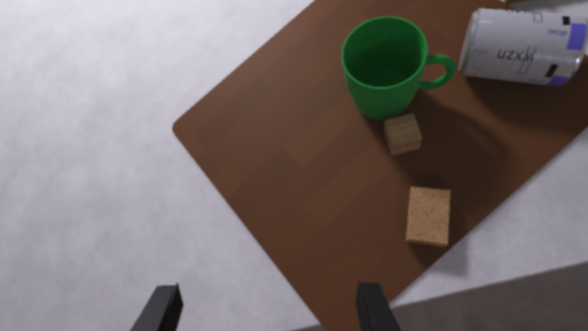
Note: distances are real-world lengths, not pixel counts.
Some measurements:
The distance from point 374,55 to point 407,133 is 0.115 m.
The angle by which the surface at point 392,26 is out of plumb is 0 degrees.
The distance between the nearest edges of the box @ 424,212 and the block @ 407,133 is 0.048 m.
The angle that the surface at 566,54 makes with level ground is 40 degrees.
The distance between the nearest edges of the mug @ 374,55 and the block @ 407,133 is 0.010 m.
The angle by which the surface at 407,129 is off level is 0 degrees.
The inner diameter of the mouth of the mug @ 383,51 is 0.086 m.
